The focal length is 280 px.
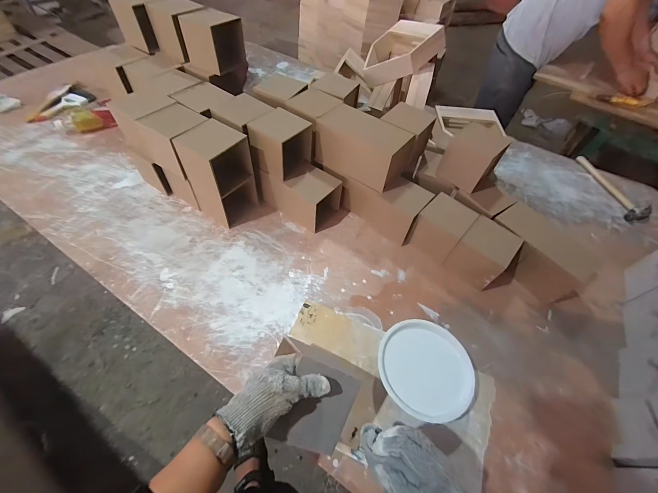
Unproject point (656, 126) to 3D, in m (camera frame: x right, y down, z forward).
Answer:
(1.440, -0.528, 1.247)

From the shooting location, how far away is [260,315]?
0.611 metres

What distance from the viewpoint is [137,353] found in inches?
47.80

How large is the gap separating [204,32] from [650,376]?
1192 millimetres

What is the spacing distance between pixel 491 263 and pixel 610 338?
0.321 metres

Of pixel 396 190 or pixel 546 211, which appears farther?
pixel 546 211

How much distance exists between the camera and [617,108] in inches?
46.25

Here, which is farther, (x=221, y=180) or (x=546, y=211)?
(x=546, y=211)

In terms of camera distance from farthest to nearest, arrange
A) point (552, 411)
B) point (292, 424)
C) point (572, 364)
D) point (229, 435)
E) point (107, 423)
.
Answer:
point (107, 423), point (572, 364), point (552, 411), point (292, 424), point (229, 435)

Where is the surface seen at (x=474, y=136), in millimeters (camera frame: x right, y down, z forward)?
(350, -264, 682)

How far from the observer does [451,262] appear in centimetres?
68.1

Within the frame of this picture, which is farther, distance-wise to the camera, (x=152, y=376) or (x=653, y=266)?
(x=152, y=376)

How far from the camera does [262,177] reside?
29.57 inches

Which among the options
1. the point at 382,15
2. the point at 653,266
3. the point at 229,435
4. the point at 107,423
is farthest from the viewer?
the point at 382,15

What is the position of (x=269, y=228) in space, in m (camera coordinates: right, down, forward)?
(-0.156, -0.048, 0.748)

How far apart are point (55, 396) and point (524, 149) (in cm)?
203.8

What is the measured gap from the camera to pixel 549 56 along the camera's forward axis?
53.54 inches

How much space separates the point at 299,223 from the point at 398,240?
269 millimetres

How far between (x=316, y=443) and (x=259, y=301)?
1.031ft

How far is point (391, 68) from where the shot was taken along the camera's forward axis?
91.9 centimetres

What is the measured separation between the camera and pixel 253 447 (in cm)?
101.5

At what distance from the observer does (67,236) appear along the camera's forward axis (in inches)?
26.98

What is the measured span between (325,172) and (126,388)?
46.10 inches
